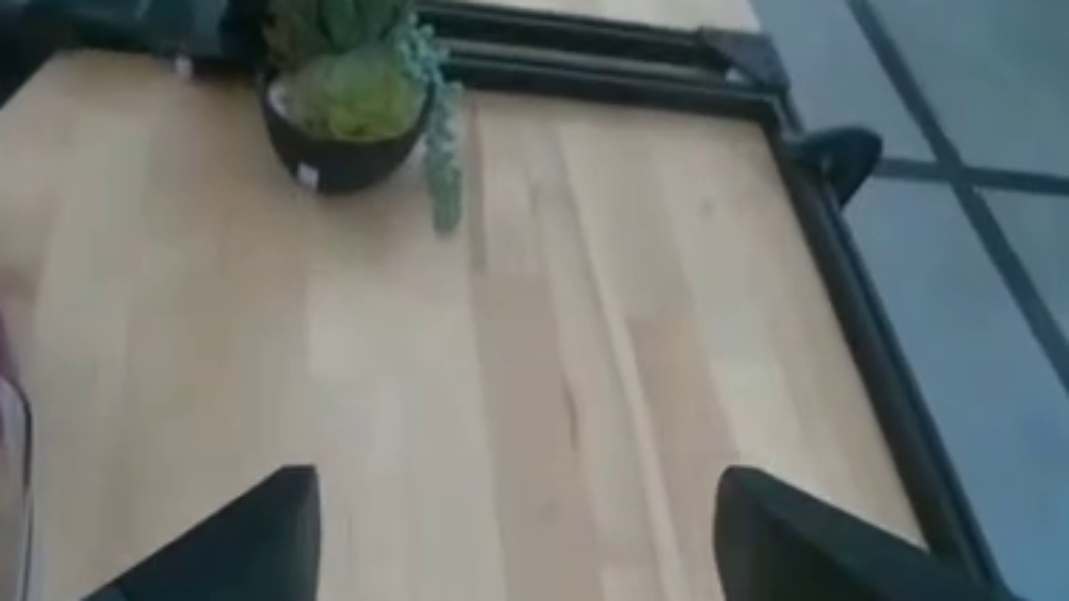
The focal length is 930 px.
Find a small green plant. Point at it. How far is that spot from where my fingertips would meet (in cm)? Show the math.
Where the fingertips would meet: pixel (510, 532), depth ≈ 10.9 cm
Small green plant: pixel (355, 49), depth ≈ 52.5 cm
Forward = object depth - fingertip depth = 52.5 - 10.9 = 41.6 cm
Right of the fingertips ≈ -4.8 cm
Down from the fingertips ≈ -20.4 cm
Distance = √(forward² + right² + down²) = √(41.6² + (-4.8)² + (-20.4)²) = 46.6 cm
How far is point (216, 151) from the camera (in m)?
0.57
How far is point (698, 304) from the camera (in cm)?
57.5
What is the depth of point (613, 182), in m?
0.62
